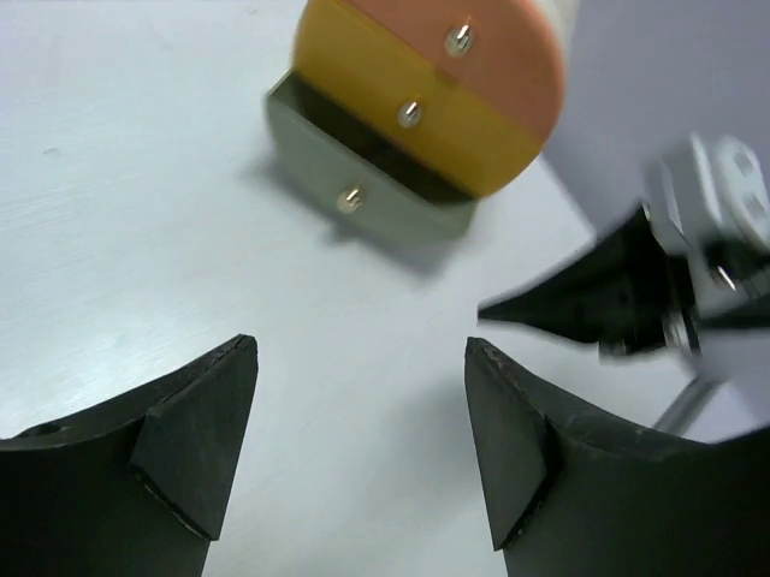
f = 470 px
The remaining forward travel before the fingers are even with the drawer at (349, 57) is 31.1 centimetres.
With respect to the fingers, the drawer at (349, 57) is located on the left.
